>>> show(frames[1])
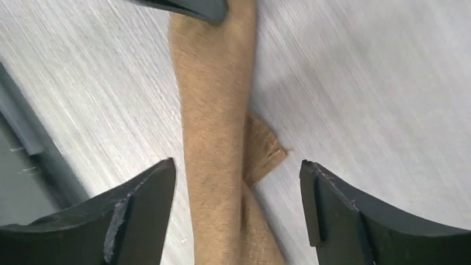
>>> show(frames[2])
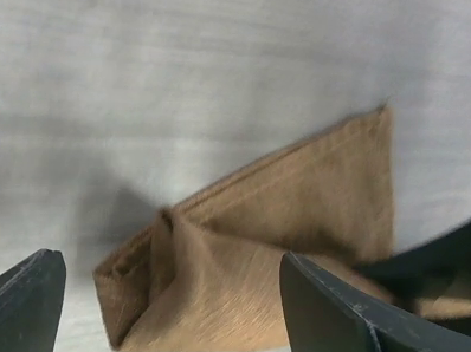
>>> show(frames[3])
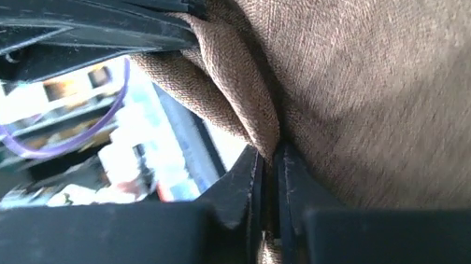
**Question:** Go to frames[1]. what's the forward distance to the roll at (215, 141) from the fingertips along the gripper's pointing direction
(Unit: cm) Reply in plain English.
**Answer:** Approx. 6.0 centimeters.

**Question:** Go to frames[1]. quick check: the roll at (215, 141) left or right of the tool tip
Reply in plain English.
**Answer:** Easy: left.

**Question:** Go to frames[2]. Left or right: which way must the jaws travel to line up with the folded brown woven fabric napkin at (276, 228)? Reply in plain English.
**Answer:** Right.

